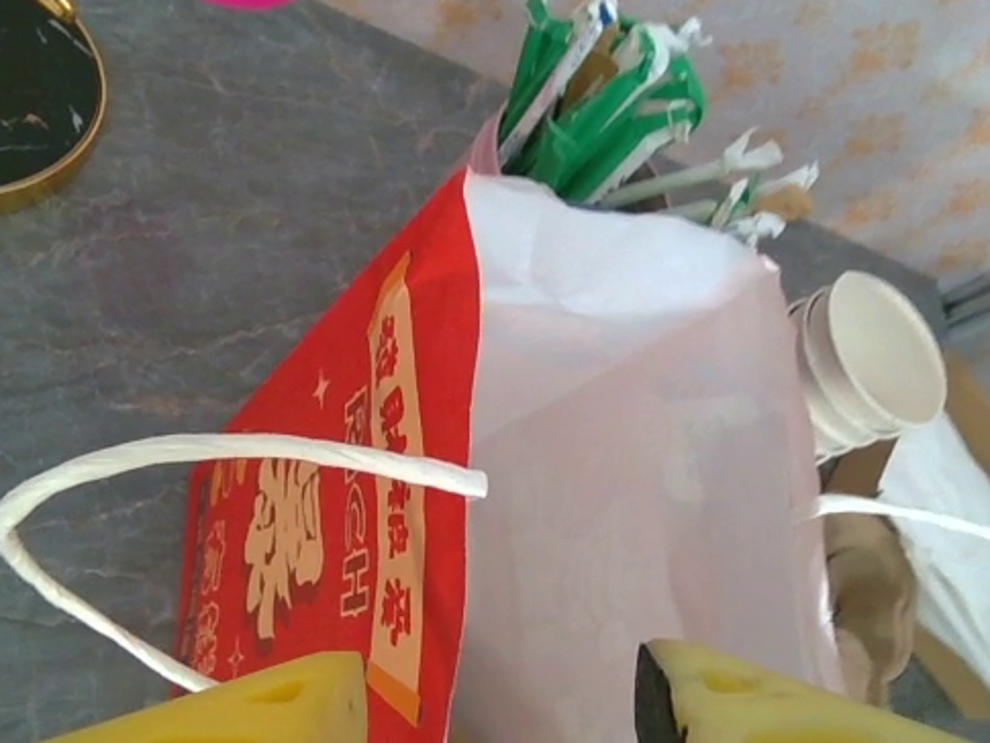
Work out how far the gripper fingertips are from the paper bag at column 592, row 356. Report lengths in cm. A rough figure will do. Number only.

19

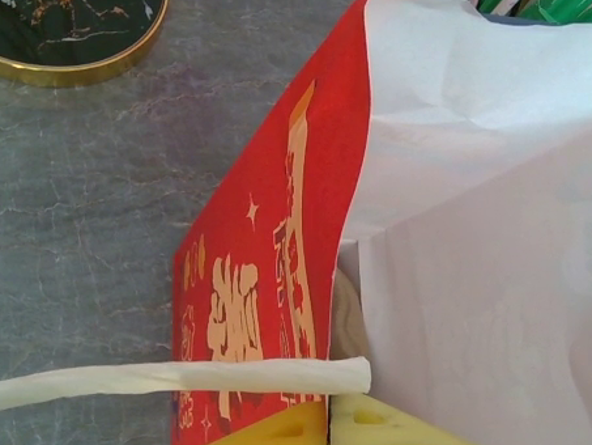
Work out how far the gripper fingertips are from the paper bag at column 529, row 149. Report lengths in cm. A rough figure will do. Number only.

13

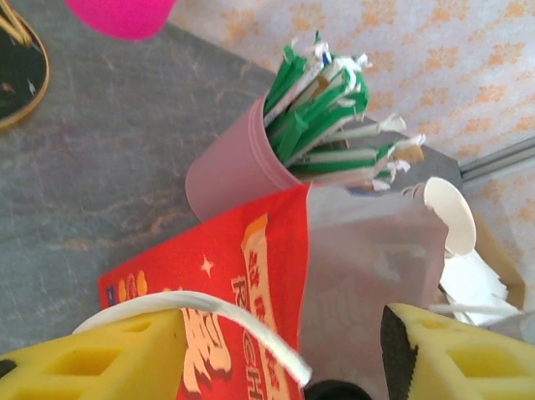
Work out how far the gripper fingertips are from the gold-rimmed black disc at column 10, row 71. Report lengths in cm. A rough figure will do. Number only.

38

